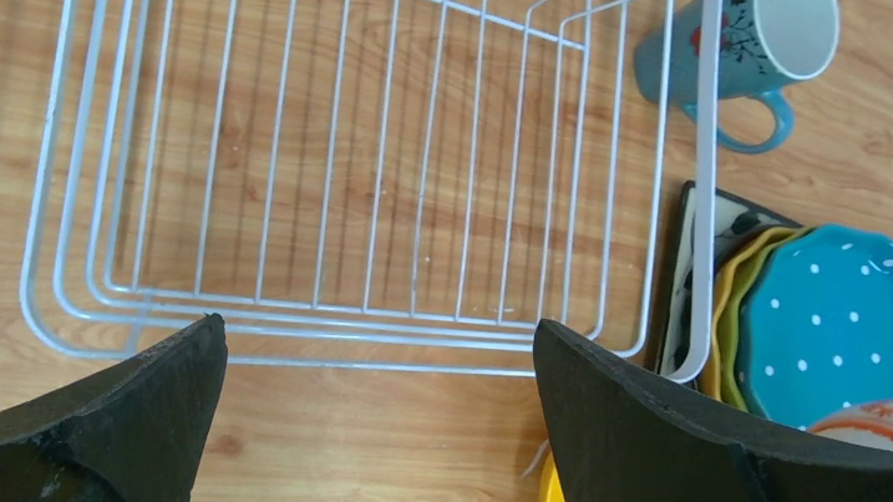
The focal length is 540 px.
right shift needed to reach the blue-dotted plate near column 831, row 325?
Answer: Yes
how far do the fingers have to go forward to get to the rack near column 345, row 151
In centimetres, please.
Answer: 18.0 cm
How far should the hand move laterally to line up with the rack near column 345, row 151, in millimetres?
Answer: Left: 23 mm
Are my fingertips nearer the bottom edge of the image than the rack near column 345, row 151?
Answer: Yes
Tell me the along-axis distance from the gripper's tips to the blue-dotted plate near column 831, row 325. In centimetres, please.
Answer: 13.3 cm
